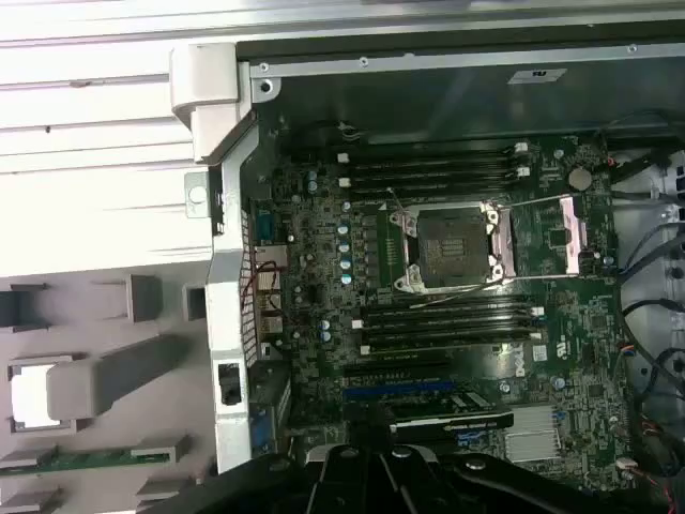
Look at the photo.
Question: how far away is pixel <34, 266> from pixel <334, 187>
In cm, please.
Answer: Roughly 27 centimetres.

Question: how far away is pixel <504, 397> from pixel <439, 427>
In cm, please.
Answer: Roughly 10 centimetres.

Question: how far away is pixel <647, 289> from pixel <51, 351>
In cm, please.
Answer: Roughly 53 centimetres.

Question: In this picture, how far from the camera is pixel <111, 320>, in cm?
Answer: Roughly 36 centimetres.

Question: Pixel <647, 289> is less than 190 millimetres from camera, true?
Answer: No.

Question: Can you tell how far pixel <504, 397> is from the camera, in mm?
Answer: Roughly 358 millimetres.

